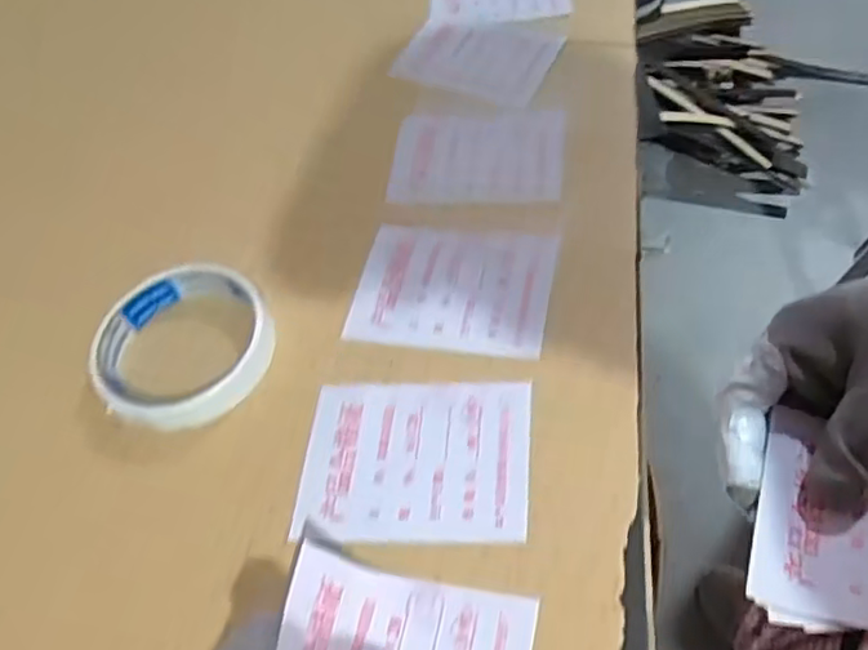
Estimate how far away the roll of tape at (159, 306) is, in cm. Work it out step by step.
Edge pixels: (89, 348), (274, 348)
True span: about 9.6 cm
Span in pixels = 274 - 89 = 185 px
Focal length: about 750 px
Distance = focal length * true span / span in pixels = 750 * 9.6 / 185 = 38.9 cm
